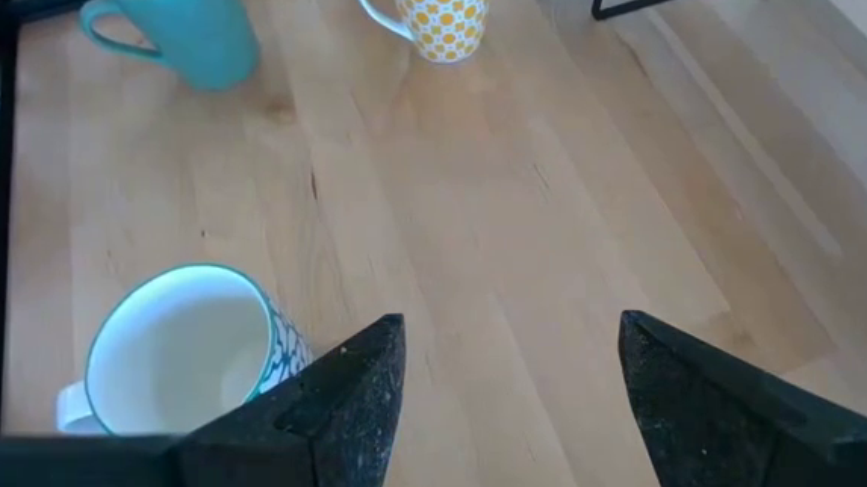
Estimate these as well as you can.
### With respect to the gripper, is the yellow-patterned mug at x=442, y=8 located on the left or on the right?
left

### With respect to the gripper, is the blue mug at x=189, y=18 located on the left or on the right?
left

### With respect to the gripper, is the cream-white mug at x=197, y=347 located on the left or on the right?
left

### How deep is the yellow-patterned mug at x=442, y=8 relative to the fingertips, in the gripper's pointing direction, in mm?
312 millimetres

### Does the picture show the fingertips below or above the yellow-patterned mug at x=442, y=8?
below

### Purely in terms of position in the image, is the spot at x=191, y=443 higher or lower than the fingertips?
lower

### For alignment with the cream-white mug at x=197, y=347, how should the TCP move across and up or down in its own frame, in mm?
left 140 millimetres, down 69 millimetres

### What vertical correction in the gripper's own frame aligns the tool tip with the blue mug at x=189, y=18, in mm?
up 94 millimetres

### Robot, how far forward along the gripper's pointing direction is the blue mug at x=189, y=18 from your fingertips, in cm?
29.9 centimetres

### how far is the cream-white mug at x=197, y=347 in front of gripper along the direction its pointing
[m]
0.111 metres

